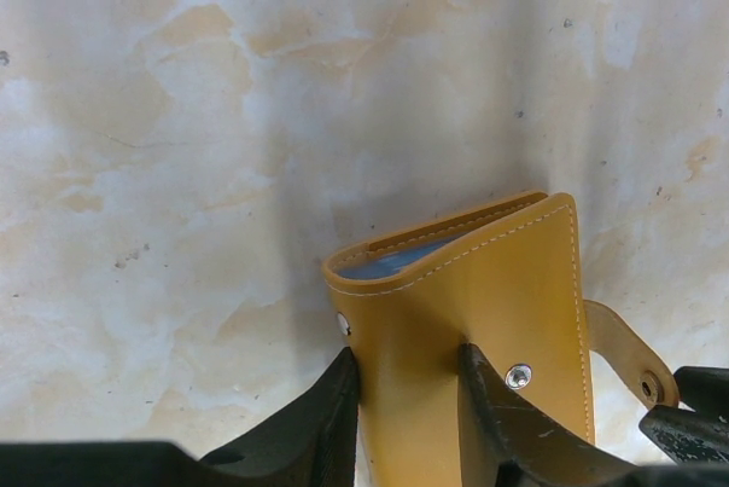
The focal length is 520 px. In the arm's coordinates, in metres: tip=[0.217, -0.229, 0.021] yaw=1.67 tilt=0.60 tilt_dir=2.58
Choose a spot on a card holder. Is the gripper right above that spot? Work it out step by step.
Card holder: pixel (468, 278)
Where the gripper would land: (411, 357)
Offset right in the image ≈ 0.012 m
Offset up in the image ≈ 0.027 m
Image right, in the arm's axes = (cos(yaw), sin(yaw)) = (cos(1.67), sin(1.67)) = (-0.099, 0.995)
Image up, in the arm's axes = (-sin(yaw), cos(yaw)) = (-0.995, -0.099)
Move = offset right × image right + offset up × image up = 0.012 × (-0.099, 0.995) + 0.027 × (-0.995, -0.099) = (-0.028, 0.009) m
Goal = tip + move = (0.217, -0.229) + (-0.028, 0.009) = (0.189, -0.220) m
Distance to move = √((-0.028)² + 0.009²) = 0.029 m
Lined up (within 0.02 m)? 0.029 ≥ 0.02, so no
